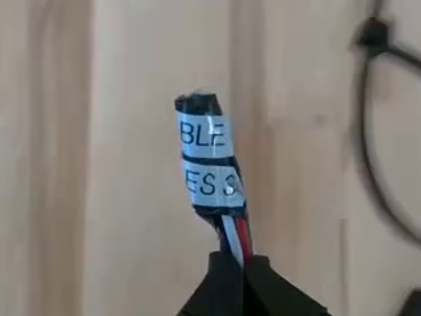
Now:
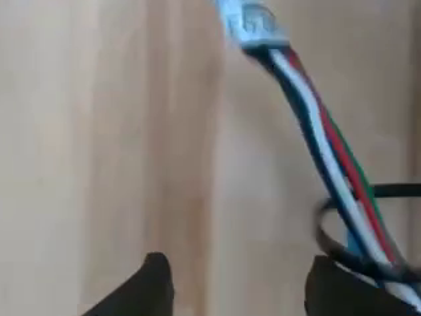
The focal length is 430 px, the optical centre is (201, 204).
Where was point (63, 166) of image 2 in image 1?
out of view
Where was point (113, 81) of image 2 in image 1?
[4, 193]
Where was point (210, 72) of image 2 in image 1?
[80, 185]
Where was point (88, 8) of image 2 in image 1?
out of view
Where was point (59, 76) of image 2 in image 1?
out of view
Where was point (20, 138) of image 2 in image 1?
out of view
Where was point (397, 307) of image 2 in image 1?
on the gripper
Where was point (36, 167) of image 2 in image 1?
out of view
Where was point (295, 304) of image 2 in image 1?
out of view
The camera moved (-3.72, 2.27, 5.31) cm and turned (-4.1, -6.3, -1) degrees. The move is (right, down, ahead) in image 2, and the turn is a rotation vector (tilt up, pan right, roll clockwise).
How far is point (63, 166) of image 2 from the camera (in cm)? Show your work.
Same point in image 1: out of view, so can't triangulate
Depth by eye ≈ 15.1 cm
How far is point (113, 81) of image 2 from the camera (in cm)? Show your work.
Same point in image 1: (4, 193)
Lens distortion: small
Corrected for the turn = (4, 193) rotated by (4.1, 6.3, 1) degrees = (58, 160)
Parallax in y = 160 - 81 = 79 px
Pixels from centre = 160 - 204 = -44 px
Depth = (focal length · move down - pixels from centre · move ahead) / parallax = (430 · 2.27 - (-44) · 5.31) / 79 = (976.1 - (-233.64)) / 79 = 1209.74 / 79 = 15.3 cm
